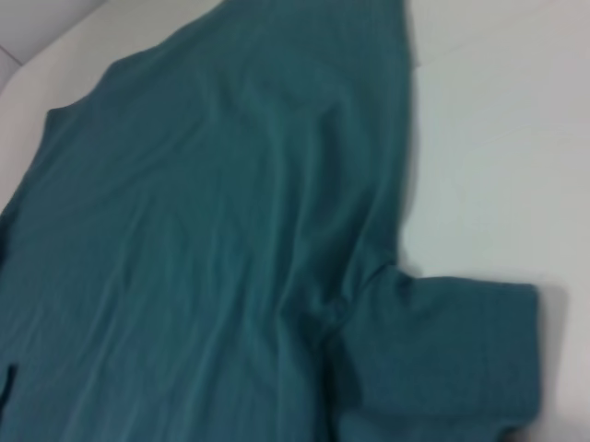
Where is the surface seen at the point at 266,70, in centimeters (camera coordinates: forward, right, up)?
(48.6, -2.9, 13.3)

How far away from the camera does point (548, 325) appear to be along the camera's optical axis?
23.0 cm

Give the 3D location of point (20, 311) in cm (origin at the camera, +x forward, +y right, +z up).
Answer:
(49.7, -24.6, -7.8)

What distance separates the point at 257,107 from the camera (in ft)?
1.505

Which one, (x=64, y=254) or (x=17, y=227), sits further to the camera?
(x=17, y=227)

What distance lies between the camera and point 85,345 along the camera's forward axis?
40.4 cm

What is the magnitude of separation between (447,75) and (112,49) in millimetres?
614

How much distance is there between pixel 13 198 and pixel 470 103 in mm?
565

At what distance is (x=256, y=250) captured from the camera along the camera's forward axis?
348 mm

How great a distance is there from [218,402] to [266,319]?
5.0 centimetres

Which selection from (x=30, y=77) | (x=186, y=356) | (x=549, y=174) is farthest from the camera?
(x=30, y=77)

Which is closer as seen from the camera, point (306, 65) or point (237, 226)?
point (237, 226)

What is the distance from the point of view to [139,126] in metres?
0.581

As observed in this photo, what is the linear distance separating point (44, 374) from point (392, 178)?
29.3cm

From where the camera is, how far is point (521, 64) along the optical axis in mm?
314

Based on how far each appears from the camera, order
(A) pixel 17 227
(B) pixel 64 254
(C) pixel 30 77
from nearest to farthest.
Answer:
(B) pixel 64 254, (A) pixel 17 227, (C) pixel 30 77

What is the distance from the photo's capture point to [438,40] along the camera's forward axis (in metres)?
0.370

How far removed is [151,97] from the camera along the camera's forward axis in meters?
0.608

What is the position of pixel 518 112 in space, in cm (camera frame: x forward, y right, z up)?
(29.6, 11.5, 5.8)

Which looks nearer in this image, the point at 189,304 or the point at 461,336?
the point at 461,336

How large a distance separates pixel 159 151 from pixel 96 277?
0.134 m

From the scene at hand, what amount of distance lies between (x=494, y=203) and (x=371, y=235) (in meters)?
0.064

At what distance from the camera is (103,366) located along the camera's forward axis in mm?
376
